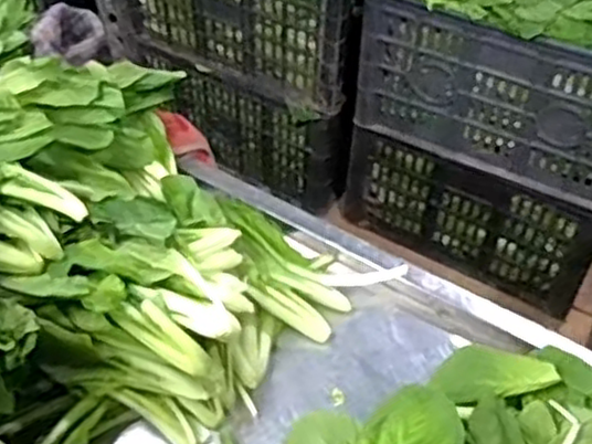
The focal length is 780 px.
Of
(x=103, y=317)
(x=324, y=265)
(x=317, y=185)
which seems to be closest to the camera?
(x=103, y=317)

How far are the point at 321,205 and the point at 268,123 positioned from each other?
0.716 ft

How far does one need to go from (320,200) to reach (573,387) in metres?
0.999

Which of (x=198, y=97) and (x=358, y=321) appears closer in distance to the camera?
(x=358, y=321)

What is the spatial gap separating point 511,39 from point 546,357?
607 millimetres

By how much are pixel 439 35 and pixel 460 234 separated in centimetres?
43.8

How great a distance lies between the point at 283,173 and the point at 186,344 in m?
1.031

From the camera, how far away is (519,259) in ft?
4.677

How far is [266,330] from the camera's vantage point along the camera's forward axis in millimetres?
662

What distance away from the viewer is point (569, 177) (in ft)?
4.086

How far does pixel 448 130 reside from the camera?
1.302 m

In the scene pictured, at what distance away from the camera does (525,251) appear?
55.65 inches

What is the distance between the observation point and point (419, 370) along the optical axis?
0.650m

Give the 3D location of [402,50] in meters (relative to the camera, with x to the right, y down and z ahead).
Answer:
(0.170, -0.274, 1.232)

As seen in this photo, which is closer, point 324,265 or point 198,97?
point 324,265

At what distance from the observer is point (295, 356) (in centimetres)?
66.0

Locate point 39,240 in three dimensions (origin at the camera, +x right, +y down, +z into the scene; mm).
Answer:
(-182, 12, 558)

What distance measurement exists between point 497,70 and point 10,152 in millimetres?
798

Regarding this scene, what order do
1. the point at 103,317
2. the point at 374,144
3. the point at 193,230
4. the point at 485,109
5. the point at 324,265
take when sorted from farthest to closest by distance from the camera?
1. the point at 374,144
2. the point at 485,109
3. the point at 324,265
4. the point at 193,230
5. the point at 103,317

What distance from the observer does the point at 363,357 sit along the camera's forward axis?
65.9 centimetres

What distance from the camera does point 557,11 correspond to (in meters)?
1.096

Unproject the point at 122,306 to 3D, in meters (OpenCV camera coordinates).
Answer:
(-0.123, 0.059, 0.562)

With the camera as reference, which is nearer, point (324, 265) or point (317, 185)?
point (324, 265)
